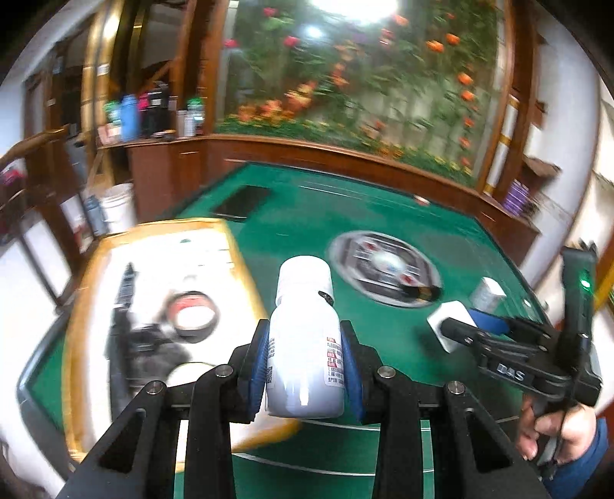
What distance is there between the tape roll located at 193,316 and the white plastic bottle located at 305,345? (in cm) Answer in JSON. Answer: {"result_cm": 17.1}
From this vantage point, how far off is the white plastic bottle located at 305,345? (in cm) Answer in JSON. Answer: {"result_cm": 9.5}
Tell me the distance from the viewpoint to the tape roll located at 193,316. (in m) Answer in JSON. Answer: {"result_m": 0.221}
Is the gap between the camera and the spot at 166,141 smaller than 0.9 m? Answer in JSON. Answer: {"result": false}
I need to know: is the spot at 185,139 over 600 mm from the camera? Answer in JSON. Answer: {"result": true}
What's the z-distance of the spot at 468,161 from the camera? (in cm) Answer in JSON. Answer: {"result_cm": 110.4}
